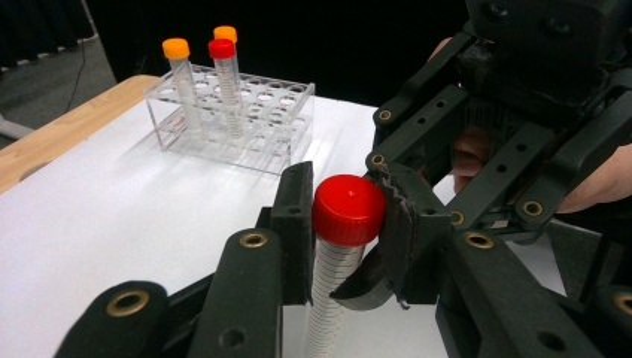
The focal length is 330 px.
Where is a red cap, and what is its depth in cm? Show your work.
Position in the image: (349, 203)
Edges: (338, 245), (357, 176)
Apparent span = sqrt((357 - 338)^2 + (245 - 176)^2) = 72 px
True span ≈ 2.2 cm
Depth = focal length * true span / apparent span = 330 * 2.2 / 72 = 10.1 cm
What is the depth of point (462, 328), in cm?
6.7
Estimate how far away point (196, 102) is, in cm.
32.1
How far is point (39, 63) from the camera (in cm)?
188.4
